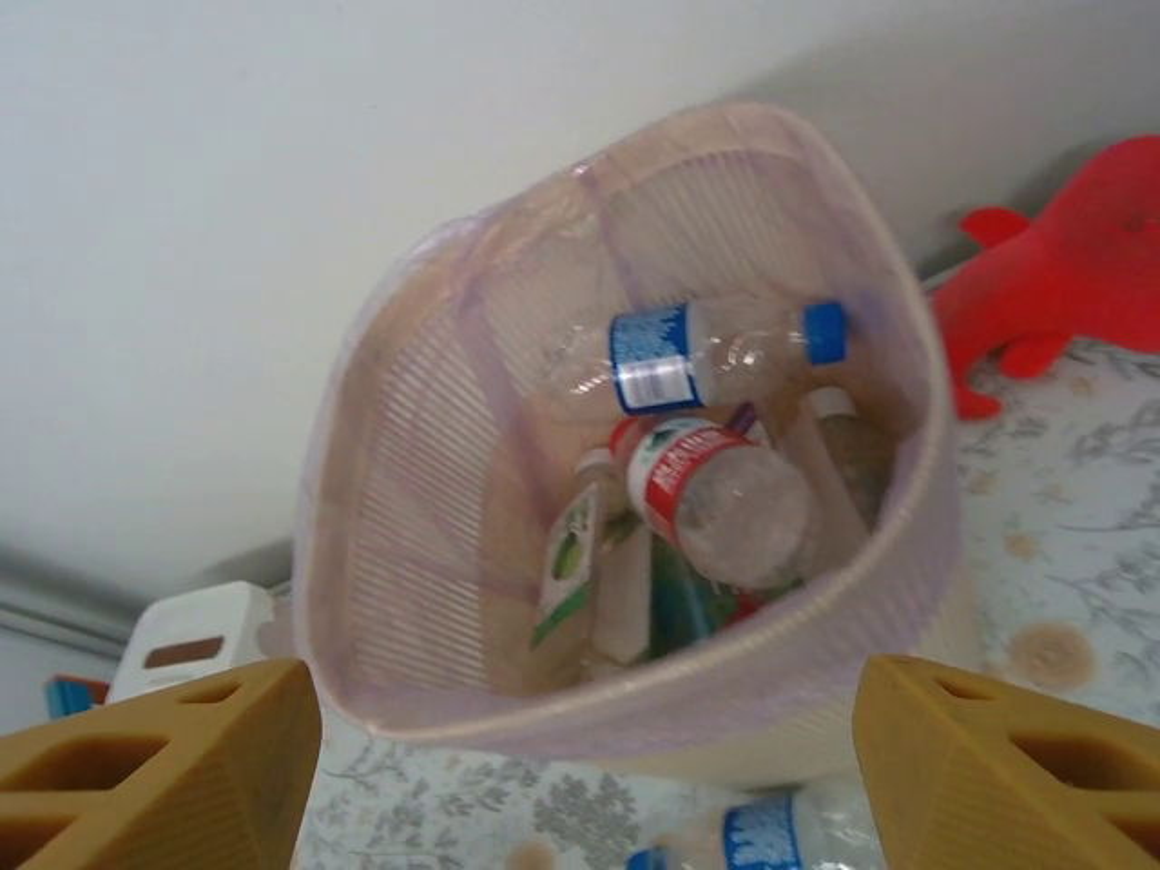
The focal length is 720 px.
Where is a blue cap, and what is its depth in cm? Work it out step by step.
Position in the image: (823, 321)
Edge pixels: (822, 304), (830, 363)
Size in pixels = √((830 - 822)² + (363 - 304)²) = 60 px
Real size ≈ 3.0 cm
Distance from the camera = focal length · real size / size in pixels = 720 · 3.0 / 60 = 36.0 cm
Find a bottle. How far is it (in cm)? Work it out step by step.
Position in the image: (715, 352)
Edge pixels: (544, 377), (845, 333)
Size in pixels = √((845 - 544)² + (377 - 333)²) = 304 px
Real size ≈ 15.6 cm
Distance from the camera = focal length · real size / size in pixels = 720 · 15.6 / 304 = 36.9 cm
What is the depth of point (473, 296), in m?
0.38
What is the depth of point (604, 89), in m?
0.46
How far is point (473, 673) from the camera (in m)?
0.34
